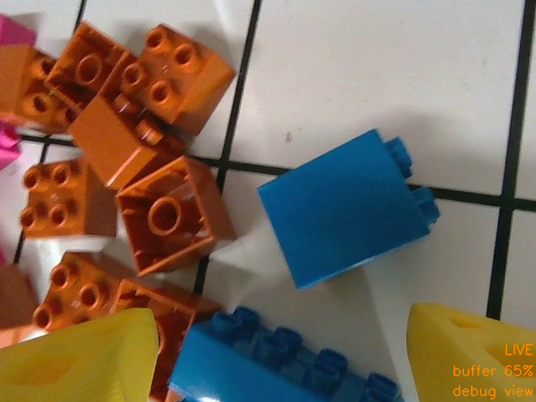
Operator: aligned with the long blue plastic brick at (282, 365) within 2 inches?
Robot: yes
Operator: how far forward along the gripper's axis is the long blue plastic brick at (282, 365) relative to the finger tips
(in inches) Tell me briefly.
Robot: About 0.3 inches.
